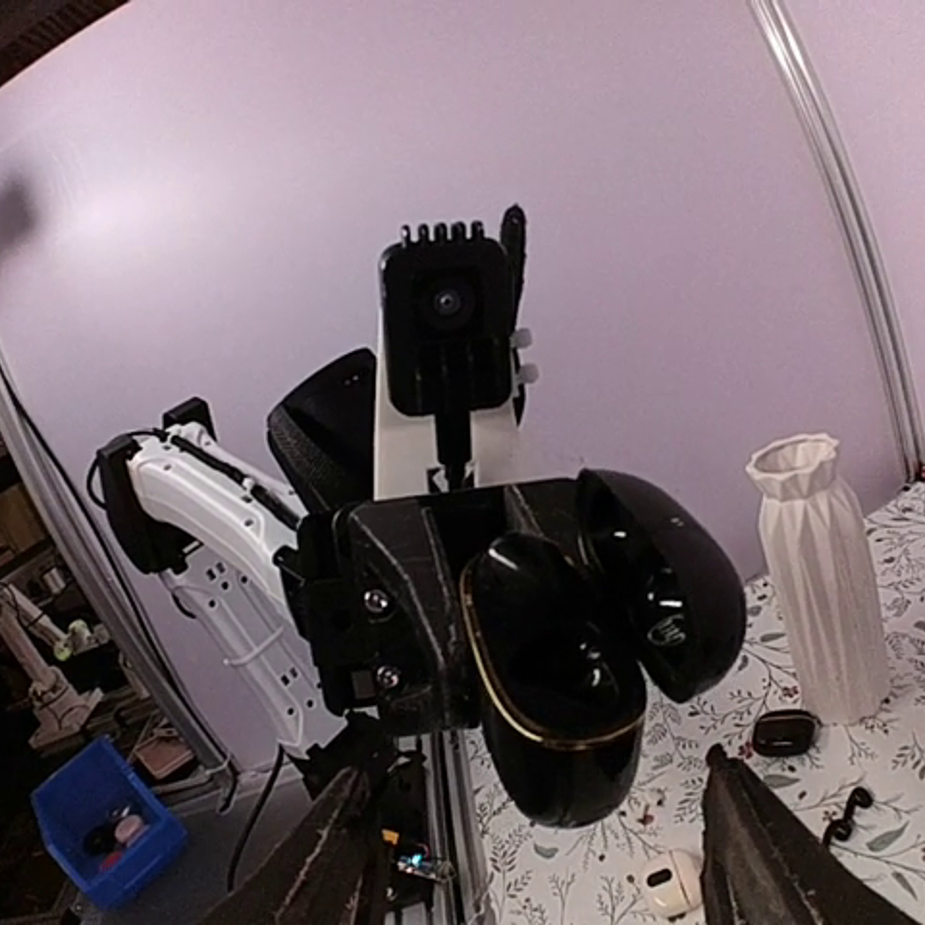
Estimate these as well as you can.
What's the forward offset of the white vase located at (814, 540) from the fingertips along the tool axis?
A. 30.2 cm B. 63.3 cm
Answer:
A. 30.2 cm
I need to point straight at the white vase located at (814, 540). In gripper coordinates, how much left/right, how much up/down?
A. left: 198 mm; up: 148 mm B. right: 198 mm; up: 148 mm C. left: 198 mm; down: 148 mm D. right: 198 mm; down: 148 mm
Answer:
D. right: 198 mm; down: 148 mm
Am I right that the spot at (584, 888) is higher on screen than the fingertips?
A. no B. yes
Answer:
A. no
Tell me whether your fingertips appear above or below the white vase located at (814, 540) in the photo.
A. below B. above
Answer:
A. below
